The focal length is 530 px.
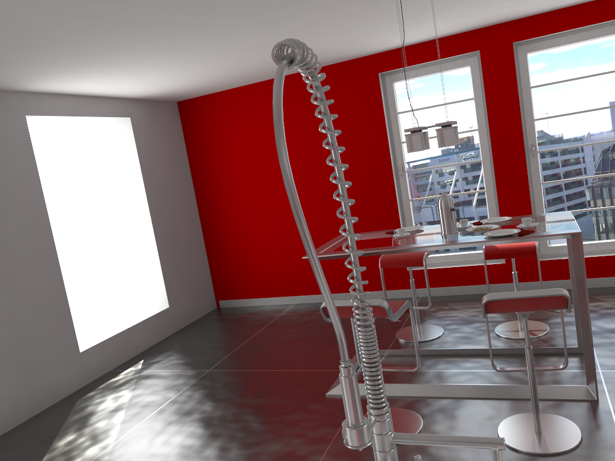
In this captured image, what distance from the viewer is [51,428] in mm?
3956

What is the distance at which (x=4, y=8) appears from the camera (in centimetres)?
258

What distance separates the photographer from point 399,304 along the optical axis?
305 centimetres

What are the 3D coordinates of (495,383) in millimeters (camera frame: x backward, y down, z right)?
(-3490, 1006, 1234)

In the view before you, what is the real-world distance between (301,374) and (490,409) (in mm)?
1523

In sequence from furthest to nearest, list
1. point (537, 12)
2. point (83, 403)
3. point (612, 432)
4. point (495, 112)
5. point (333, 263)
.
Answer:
point (333, 263) → point (495, 112) → point (537, 12) → point (83, 403) → point (612, 432)

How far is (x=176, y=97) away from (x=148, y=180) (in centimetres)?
106

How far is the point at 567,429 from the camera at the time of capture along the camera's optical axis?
2.82 metres

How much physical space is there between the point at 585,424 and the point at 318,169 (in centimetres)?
378

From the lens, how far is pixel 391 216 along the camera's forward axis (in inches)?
225

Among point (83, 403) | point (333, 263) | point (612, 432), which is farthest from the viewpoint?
point (333, 263)

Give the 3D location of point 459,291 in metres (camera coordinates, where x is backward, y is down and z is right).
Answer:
(-5.57, 0.64, 1.59)

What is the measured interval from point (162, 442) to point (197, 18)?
106 inches

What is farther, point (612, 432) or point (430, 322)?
point (430, 322)

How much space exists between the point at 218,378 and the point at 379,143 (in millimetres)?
2882

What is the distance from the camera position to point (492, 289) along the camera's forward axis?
543 centimetres

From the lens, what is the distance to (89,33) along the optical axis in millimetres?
3201

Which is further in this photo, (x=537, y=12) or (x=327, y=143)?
(x=327, y=143)

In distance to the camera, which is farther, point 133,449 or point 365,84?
point 365,84

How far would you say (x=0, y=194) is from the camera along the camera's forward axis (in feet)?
13.8

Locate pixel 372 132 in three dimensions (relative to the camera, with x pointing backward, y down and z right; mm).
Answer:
(-5627, -1031, 688)

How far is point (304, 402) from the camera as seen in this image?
145 inches

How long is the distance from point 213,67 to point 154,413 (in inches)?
117
